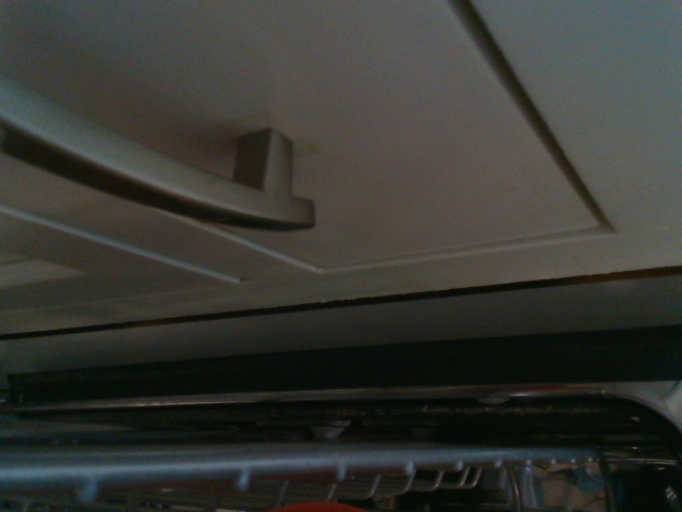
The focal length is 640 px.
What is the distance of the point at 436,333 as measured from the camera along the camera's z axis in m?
0.35

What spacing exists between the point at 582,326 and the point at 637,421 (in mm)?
53

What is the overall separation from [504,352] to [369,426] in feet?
0.33

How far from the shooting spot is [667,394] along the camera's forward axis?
0.977 ft

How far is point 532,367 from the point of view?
32.7 cm

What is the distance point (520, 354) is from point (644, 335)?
5.8cm

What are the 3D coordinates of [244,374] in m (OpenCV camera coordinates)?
(-0.062, 0.079, 0.410)

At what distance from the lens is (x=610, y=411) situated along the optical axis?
32.1 centimetres

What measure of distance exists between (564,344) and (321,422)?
154 millimetres

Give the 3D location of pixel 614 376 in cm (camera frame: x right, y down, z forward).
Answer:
(12.8, 5.9, 30.7)

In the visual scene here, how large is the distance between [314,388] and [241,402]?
2.10 inches

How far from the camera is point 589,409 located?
326 millimetres

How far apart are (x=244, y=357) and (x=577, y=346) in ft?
0.67

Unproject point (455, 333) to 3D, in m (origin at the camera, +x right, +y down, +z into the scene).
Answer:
(0.060, 0.044, 0.345)

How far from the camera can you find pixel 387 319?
0.35 meters

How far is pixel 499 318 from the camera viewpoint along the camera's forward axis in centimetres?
32.8

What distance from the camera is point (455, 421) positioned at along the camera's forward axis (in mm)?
365

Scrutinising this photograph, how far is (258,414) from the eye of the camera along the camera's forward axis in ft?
1.33
